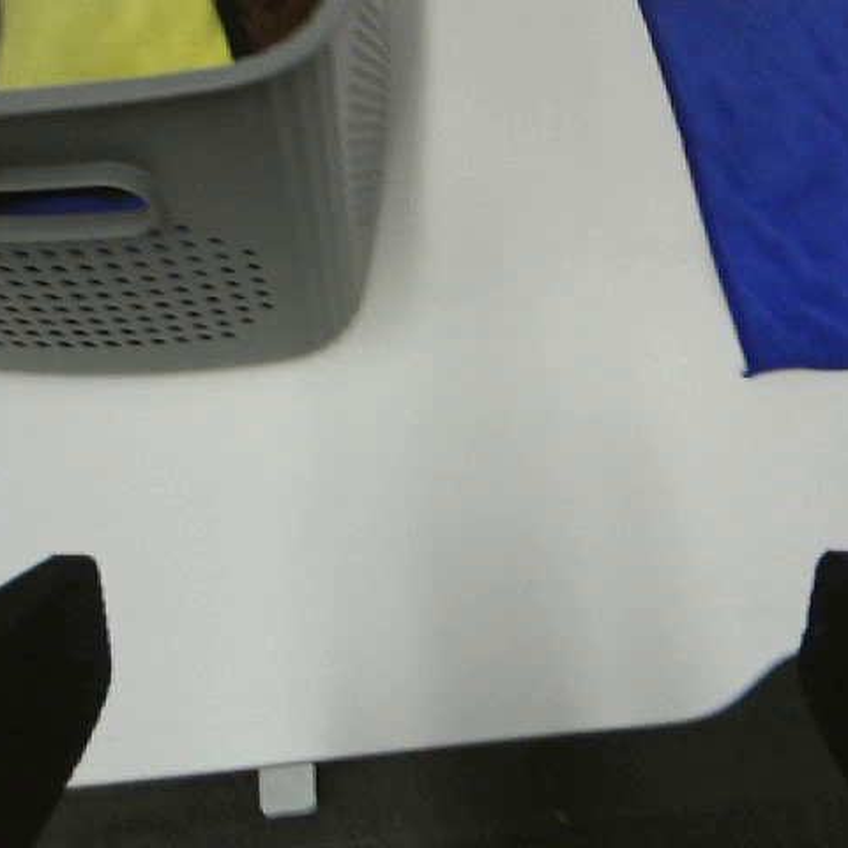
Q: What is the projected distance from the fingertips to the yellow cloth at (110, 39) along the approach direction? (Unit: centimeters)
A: 33.7
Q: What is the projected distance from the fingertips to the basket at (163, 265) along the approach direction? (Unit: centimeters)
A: 23.8
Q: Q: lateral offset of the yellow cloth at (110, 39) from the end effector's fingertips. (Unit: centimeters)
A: left: 15.5
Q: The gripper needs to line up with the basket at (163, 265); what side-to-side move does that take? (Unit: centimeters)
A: left: 11.2
